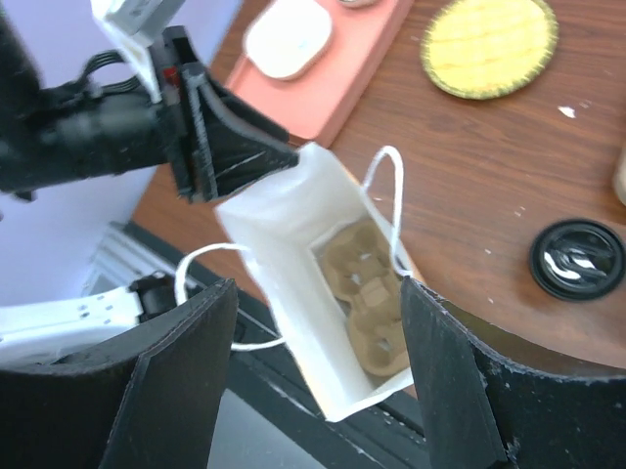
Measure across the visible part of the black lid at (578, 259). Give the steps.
True span: about 8.5 cm
Endpoints: (578, 219), (578, 300)
Span in pixels = 300 - 219 = 81 px
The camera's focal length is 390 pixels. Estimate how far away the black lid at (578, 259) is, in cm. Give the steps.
Distance from the camera = focal length * true span / span in pixels = 390 * 8.5 / 81 = 40.9 cm
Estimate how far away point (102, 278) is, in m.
0.770
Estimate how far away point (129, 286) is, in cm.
52.8
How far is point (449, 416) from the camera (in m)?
0.094
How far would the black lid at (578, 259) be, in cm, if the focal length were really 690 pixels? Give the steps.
Distance from the camera = focal length * true span / span in pixels = 690 * 8.5 / 81 = 72.4 cm
